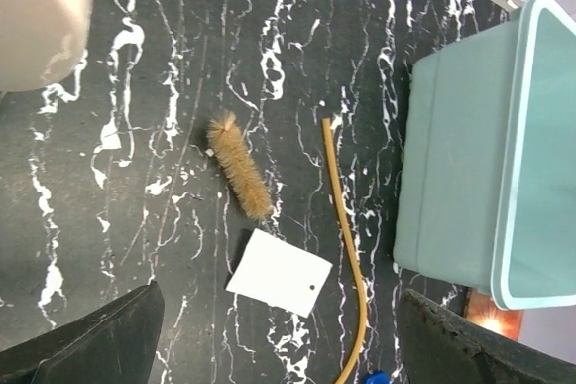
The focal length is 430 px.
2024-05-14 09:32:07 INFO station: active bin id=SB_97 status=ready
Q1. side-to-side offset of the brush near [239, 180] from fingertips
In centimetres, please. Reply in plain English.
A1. 3 centimetres left to line up with the brush near [239, 180].

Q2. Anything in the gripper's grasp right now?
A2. No, nothing

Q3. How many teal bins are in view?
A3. One

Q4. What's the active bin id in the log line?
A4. SB_97

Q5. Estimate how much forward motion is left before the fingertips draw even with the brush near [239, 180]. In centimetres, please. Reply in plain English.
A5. Looks like 18 centimetres.

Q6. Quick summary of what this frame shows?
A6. A wrist camera view of a dark, white-veined surface with a bristly brown piece, a white card, a thin tan tube or cord and a pale teal bin, with dark gripper fingers at the bottom edge.

